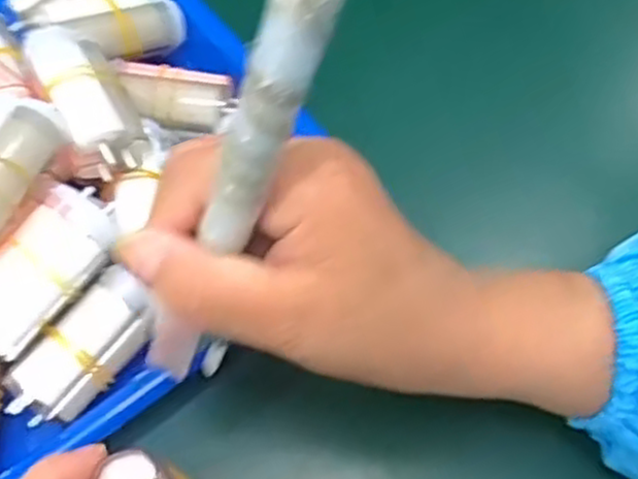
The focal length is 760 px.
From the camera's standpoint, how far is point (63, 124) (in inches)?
12.47

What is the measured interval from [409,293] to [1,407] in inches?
7.29

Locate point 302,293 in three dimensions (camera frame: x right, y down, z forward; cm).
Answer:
(-0.5, 1.7, 23.6)

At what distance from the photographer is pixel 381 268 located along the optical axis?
9.41 inches

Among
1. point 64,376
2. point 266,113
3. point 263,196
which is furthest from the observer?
point 64,376

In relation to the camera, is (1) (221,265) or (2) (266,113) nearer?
(2) (266,113)

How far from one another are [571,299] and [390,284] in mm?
78

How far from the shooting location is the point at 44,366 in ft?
1.02

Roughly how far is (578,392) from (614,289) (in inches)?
1.62

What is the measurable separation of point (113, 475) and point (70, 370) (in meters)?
0.06

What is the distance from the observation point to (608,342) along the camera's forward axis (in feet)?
0.88

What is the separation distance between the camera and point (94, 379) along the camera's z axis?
32.0cm

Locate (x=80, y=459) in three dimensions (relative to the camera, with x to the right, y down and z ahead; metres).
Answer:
(-0.079, 0.073, 0.258)

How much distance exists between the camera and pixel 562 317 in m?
0.27

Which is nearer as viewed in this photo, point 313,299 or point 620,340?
point 313,299

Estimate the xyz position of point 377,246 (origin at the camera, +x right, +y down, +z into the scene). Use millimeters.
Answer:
(19, 2, 239)

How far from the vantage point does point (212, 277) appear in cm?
23.0

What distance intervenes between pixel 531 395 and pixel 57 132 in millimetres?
211

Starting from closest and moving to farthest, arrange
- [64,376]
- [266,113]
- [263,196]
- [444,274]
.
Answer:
[266,113] < [263,196] < [444,274] < [64,376]

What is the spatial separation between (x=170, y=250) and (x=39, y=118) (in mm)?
111

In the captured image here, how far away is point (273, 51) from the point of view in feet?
0.63

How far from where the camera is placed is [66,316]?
315 millimetres

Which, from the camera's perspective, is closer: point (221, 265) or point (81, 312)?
point (221, 265)
